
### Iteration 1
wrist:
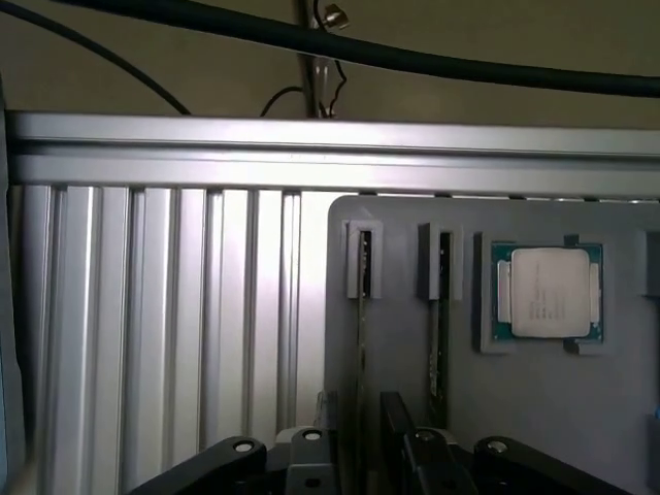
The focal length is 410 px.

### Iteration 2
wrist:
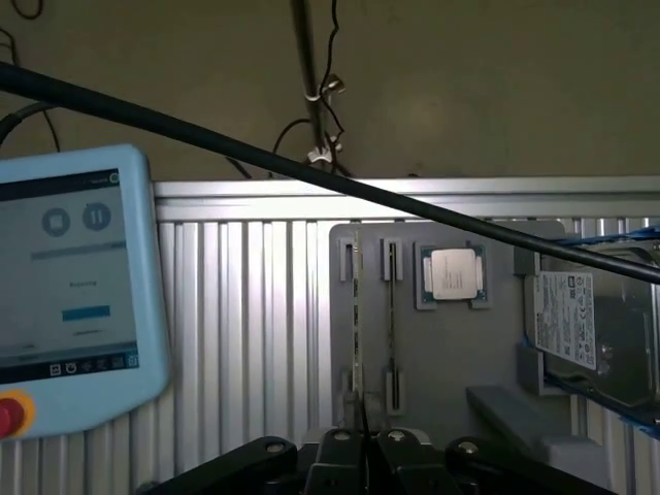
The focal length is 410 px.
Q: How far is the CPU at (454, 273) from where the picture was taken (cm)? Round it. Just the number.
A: 34
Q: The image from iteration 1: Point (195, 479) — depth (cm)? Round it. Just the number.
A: 8
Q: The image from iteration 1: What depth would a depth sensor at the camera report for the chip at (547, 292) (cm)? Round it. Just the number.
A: 19
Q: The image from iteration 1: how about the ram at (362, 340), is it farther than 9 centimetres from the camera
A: yes
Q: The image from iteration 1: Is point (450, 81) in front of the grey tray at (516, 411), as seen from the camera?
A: no
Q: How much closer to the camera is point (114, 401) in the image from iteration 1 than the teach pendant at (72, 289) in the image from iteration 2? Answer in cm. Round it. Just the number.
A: 13
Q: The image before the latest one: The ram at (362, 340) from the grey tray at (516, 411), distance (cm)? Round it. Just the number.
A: 9
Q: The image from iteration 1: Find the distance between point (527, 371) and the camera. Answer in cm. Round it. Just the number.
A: 20
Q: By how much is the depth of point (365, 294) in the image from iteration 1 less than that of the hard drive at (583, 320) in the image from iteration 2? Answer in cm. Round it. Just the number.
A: 9
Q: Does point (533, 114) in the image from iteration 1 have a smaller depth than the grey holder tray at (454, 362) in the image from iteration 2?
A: no
